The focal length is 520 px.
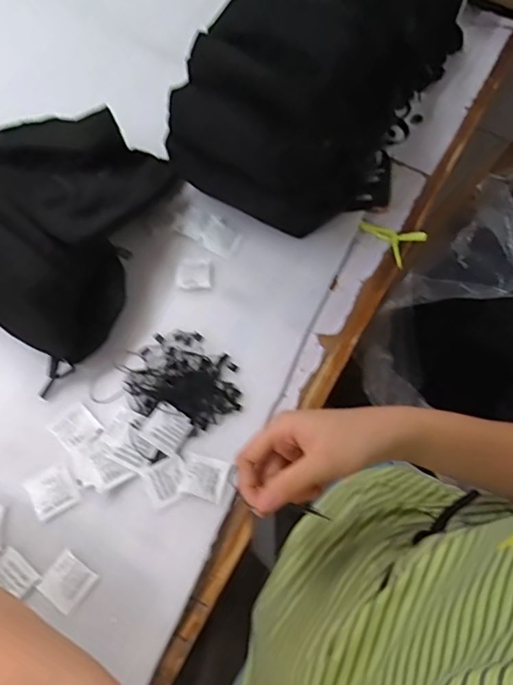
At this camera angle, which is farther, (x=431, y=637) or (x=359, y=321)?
(x=359, y=321)

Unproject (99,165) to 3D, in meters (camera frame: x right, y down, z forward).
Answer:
(-0.162, -0.183, 0.539)

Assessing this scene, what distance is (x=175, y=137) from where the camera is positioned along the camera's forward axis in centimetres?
55.8

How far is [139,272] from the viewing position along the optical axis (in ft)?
1.872

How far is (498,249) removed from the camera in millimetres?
696

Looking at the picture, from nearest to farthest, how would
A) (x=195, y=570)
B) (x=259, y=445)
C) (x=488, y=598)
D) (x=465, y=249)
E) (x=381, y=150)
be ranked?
(x=488, y=598) < (x=259, y=445) < (x=195, y=570) < (x=381, y=150) < (x=465, y=249)

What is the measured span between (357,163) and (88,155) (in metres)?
0.279

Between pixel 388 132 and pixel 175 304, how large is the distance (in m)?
0.333

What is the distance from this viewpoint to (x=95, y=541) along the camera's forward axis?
0.471m

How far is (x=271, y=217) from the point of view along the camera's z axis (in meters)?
0.585

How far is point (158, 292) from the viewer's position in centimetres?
56.8

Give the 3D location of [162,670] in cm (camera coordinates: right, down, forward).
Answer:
(-7.9, 27.7, 44.0)

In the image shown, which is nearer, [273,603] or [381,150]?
[273,603]

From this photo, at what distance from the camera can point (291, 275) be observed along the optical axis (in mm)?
597

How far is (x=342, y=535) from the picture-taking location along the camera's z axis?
1.606 ft

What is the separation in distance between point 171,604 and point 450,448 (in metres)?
0.276

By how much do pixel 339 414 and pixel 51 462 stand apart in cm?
28.4

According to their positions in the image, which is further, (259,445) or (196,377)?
(196,377)

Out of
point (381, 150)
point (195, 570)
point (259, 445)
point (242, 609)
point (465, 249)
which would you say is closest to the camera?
point (259, 445)

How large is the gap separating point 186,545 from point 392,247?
39.7cm

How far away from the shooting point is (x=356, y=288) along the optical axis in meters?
0.590

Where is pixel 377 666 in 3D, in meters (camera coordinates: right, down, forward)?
(0.077, 0.206, 0.332)

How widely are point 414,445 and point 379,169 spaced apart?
360 mm
